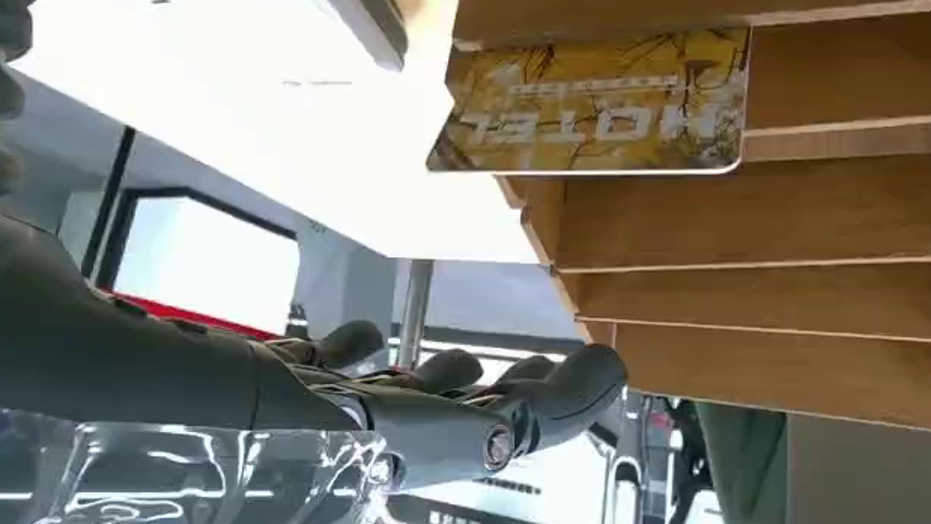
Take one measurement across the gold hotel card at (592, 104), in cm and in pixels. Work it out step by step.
Physical size ≈ 5.5 cm
Endpoints: (454, 111), (745, 97)
Apparent size = √((745 − 454)² + (111 − 97)²) = 291 px
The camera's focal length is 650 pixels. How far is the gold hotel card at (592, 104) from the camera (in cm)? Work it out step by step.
Depth = focal length × physical size / apparent size = 650 × 5.5 / 291 = 12.3 cm
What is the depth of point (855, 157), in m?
0.167
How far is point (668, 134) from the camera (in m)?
0.110
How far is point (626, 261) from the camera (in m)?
0.193
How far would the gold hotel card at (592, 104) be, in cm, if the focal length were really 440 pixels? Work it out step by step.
Depth = focal length × physical size / apparent size = 440 × 5.5 / 291 = 8.3 cm
